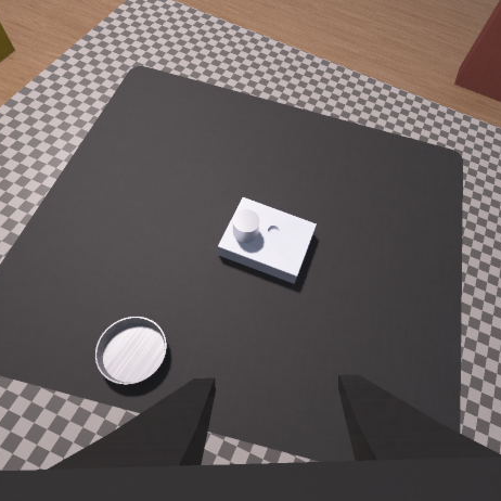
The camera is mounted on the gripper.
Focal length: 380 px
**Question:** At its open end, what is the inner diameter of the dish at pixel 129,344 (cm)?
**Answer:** about 6 cm

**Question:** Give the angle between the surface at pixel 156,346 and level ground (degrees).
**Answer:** about 0 degrees

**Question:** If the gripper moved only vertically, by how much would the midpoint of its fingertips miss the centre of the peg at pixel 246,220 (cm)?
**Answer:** about 18 cm

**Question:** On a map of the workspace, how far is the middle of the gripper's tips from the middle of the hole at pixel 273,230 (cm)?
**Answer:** about 18 cm

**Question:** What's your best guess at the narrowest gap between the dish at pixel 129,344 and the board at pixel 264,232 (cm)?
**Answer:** about 9 cm

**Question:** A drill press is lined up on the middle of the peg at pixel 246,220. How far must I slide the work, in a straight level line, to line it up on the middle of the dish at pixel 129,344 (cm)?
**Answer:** about 15 cm

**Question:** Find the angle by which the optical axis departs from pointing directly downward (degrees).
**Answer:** about 28 degrees

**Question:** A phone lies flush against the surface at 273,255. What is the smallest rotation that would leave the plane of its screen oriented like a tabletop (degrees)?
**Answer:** about 0 degrees

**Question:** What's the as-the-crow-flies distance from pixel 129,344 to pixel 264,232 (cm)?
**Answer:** about 16 cm

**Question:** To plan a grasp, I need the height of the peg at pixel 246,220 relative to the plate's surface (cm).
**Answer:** about 2 cm

